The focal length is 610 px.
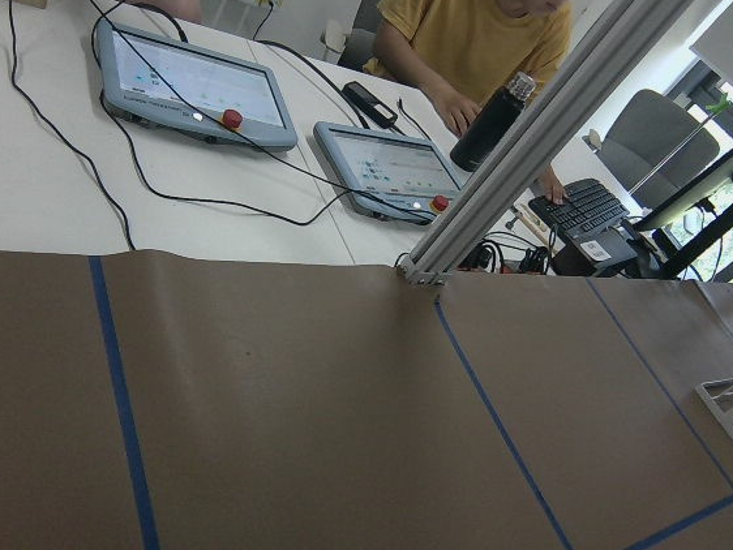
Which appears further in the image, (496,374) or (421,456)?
(496,374)

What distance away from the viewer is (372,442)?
0.573 metres

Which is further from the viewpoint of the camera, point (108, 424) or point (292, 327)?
point (292, 327)

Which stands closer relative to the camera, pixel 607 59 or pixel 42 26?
pixel 607 59

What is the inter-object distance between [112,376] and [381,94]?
1.030 meters

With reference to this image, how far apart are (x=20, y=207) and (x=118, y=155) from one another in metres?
0.167

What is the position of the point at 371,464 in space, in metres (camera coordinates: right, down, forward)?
(0.004, 0.175, 0.556)

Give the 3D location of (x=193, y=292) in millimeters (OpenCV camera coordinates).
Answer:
(-166, 17, 586)

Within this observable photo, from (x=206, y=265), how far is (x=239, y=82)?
53.7 cm

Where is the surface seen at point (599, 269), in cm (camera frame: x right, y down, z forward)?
(46.4, -1.2, 120.2)

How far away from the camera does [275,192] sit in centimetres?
93.6

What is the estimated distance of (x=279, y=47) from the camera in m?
1.267

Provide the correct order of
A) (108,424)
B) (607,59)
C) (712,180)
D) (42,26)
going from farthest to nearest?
1. (712,180)
2. (42,26)
3. (607,59)
4. (108,424)

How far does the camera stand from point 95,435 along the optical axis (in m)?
0.450

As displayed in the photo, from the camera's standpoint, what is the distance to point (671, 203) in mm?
1184

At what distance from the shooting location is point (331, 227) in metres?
0.947

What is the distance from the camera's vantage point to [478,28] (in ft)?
5.150

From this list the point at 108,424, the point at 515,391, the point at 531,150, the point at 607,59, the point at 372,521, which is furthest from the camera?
the point at 515,391

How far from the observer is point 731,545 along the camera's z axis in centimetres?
74.9

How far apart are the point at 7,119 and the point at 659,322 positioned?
1062 mm

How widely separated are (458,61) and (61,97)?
3.575 feet

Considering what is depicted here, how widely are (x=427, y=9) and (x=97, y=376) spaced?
1.379m

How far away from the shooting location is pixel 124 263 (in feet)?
1.851
